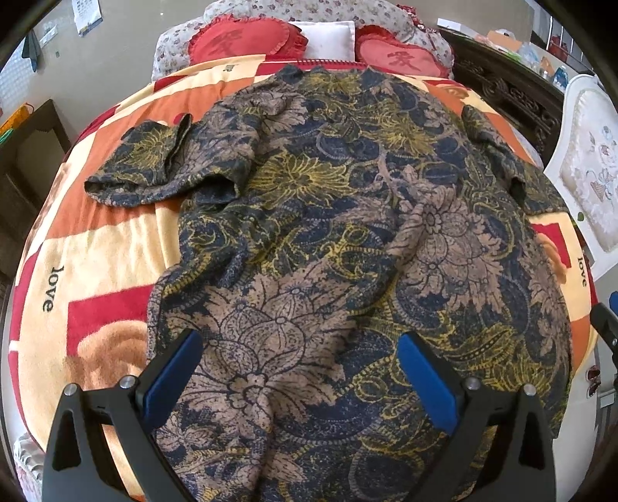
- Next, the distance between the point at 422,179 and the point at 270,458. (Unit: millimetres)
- The distance separating the point at 422,179 and the point at 270,458 is roughly 275mm.
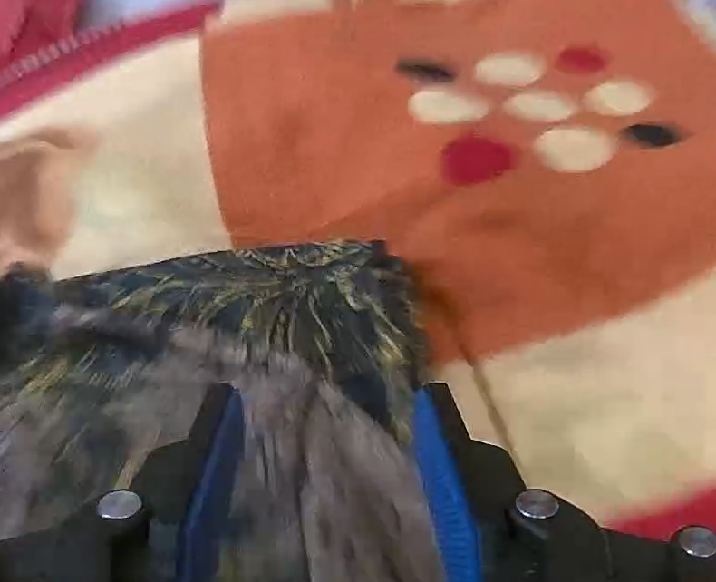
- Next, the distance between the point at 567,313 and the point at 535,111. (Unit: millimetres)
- The distance separating the point at 567,313 and the point at 535,111 is roughly 106mm.
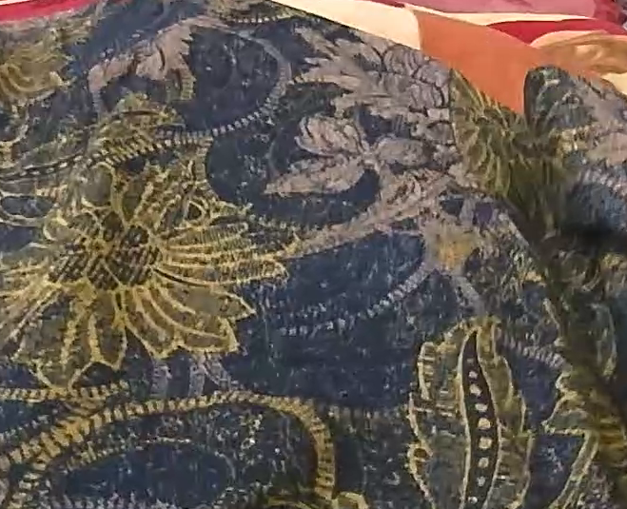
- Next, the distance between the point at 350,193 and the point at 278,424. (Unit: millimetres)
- The distance separating the point at 350,193 and the point at 278,424 is roughly 86mm.
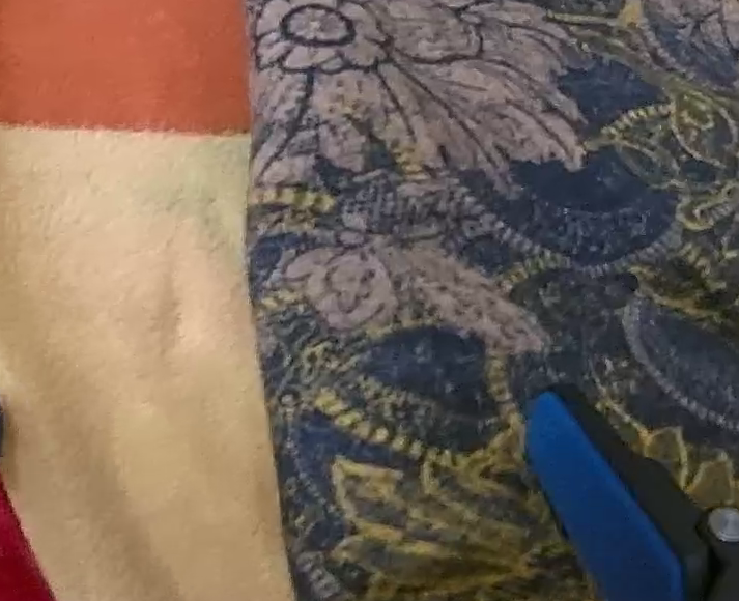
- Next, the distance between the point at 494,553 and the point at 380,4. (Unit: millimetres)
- The distance separating the point at 494,553 and the point at 380,4 is roughly 127mm.
